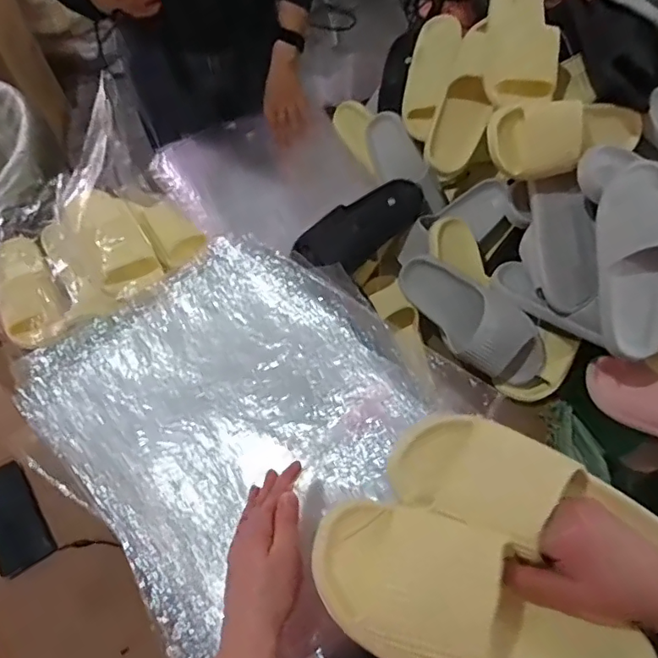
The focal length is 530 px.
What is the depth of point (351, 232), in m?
0.900
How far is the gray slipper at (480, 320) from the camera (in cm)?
82.8
